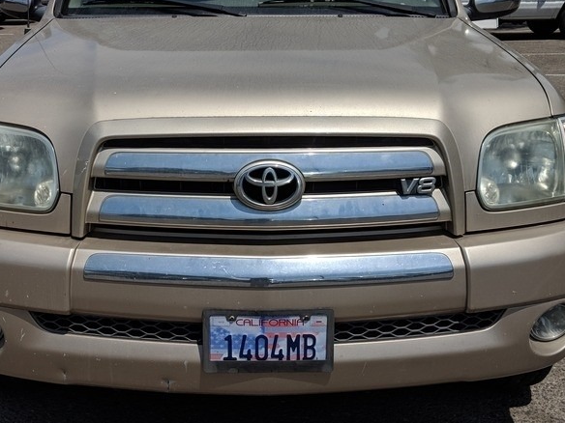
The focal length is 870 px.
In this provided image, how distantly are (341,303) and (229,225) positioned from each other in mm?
353

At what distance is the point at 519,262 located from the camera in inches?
92.5

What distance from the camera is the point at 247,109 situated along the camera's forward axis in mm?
2291

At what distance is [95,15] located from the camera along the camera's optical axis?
338 cm

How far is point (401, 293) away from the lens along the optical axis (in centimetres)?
226

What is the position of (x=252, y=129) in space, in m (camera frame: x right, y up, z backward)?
(-0.08, 0.21, -2.26)

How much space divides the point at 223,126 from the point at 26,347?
0.82m

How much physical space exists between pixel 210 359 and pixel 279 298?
0.82 ft

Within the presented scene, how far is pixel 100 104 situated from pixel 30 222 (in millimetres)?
376

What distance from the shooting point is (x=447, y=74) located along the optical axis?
2560 millimetres

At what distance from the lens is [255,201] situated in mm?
2261

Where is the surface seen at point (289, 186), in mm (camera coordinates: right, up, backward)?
(19, 65, -2260)

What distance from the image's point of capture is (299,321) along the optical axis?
2.25 metres

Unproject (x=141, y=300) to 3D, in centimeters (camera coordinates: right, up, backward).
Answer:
(-36, -23, -223)

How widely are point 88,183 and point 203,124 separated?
35cm

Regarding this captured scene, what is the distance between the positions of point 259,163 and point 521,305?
82 centimetres

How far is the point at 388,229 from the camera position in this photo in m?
2.36

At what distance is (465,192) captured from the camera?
2.36 metres
